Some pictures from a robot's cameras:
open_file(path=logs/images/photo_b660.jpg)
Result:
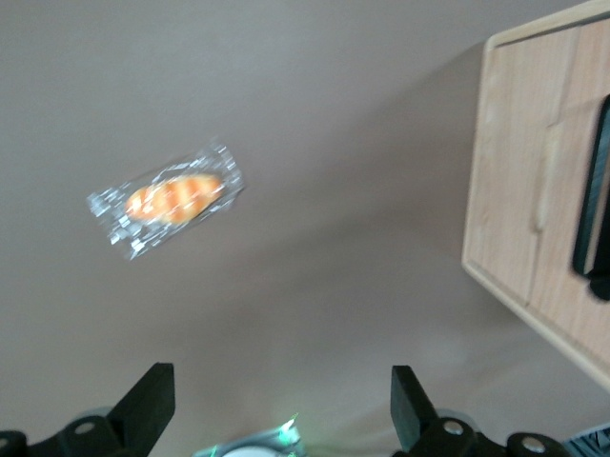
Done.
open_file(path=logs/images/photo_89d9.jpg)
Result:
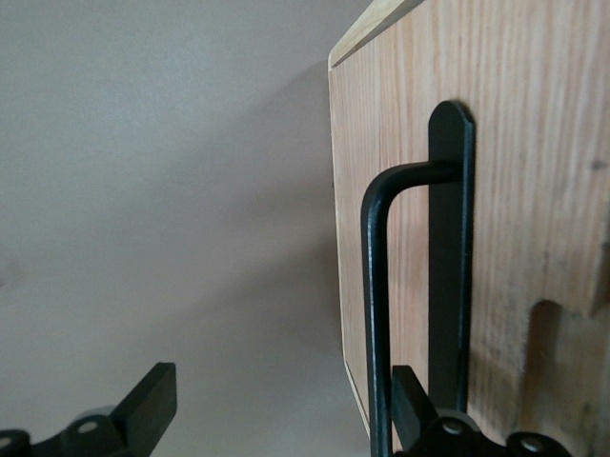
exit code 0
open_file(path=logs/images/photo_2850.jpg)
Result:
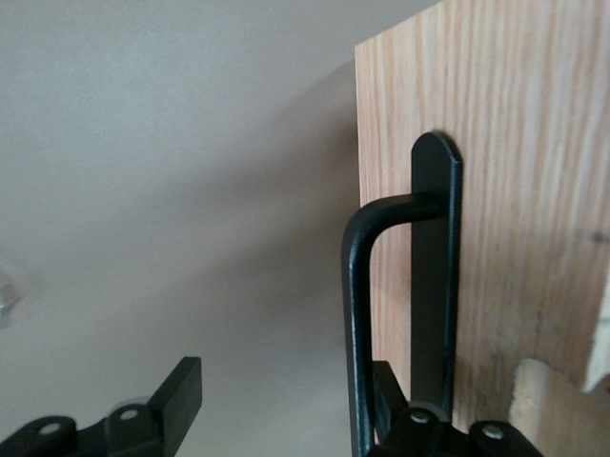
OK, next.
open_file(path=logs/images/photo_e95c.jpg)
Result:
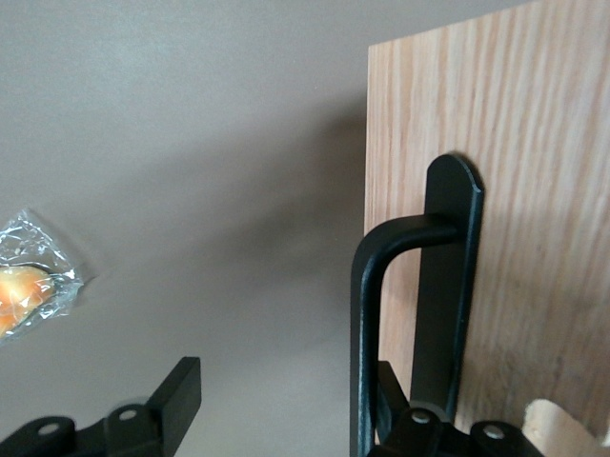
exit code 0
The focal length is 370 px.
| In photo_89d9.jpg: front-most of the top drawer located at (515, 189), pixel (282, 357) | top drawer located at (515, 189) |
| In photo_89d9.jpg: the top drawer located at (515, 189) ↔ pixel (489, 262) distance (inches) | 1.1 |
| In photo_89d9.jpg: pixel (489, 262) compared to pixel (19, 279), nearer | pixel (489, 262) |
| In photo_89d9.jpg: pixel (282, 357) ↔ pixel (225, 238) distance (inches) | 6.2 |
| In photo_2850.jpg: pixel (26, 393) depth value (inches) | 14.8 |
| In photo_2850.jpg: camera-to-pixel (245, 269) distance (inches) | 15.1 |
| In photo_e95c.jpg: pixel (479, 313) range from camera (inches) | 5.2 |
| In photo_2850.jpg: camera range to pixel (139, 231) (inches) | 13.8 |
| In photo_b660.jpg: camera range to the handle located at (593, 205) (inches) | 13.4 |
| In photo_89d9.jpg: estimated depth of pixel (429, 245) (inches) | 6.3 |
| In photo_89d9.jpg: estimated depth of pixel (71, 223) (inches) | 14.0 |
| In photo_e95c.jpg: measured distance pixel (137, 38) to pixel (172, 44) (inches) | 1.0 |
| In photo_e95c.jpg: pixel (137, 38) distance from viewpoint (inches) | 11.3 |
